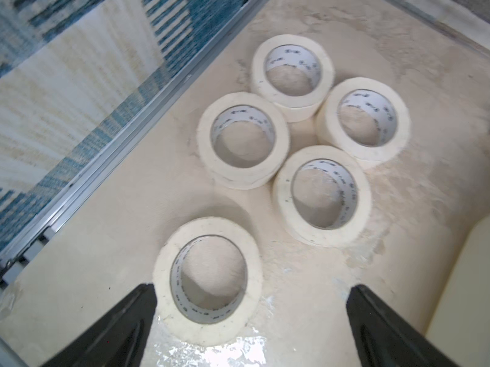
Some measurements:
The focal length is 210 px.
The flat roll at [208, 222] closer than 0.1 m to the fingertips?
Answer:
no
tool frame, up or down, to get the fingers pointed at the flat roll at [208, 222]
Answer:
down
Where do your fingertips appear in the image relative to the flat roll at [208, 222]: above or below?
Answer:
below
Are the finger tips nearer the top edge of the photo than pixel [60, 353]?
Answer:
yes
